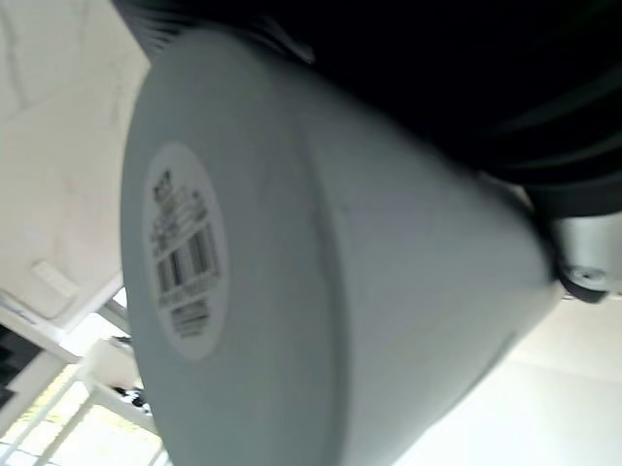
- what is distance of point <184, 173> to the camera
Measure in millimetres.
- 66 mm.
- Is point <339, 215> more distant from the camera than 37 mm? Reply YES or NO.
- YES.
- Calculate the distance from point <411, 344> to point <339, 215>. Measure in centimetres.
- 2.9 cm.
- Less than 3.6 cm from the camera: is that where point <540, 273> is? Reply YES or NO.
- NO.
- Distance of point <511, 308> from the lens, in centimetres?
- 7.7 cm.
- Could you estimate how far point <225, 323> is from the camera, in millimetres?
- 63 mm.
